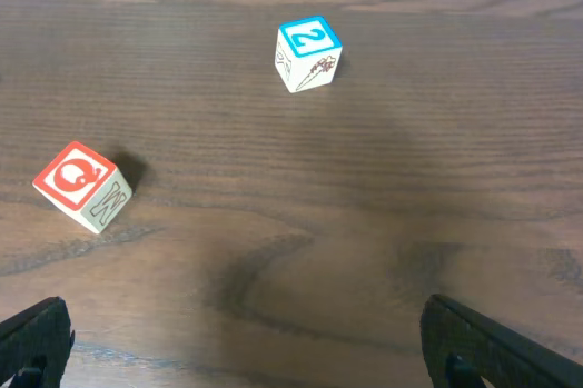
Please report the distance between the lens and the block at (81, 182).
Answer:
17.1 centimetres
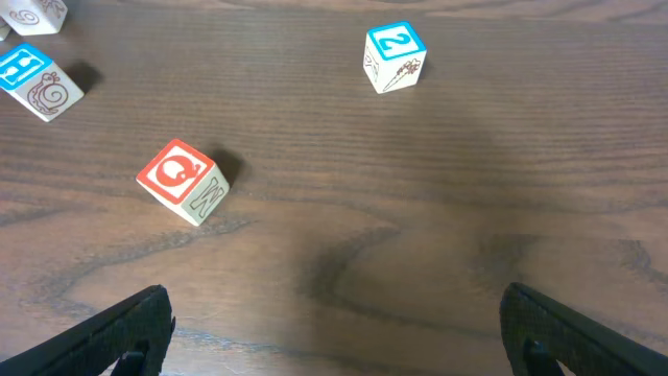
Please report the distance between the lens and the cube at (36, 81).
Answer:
20.4 centimetres
